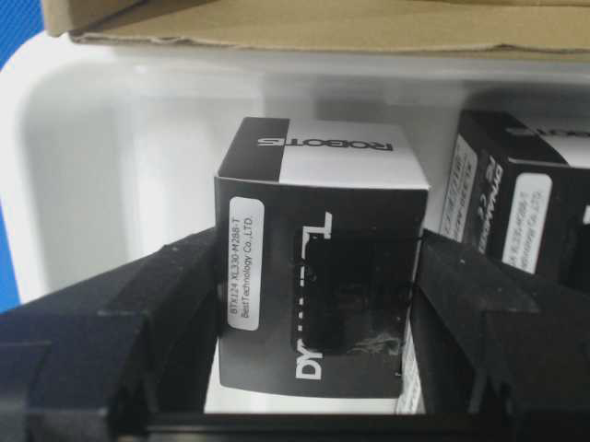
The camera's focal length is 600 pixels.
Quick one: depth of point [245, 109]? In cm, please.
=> Approximately 19.8 centimeters.
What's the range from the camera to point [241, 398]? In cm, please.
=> Approximately 24.3 centimeters.
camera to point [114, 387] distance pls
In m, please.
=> Approximately 0.083 meters.
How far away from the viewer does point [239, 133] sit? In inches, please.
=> Approximately 6.3 inches.
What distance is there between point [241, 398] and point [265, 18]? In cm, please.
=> Approximately 15.4 centimeters.
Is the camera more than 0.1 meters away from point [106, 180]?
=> Yes.
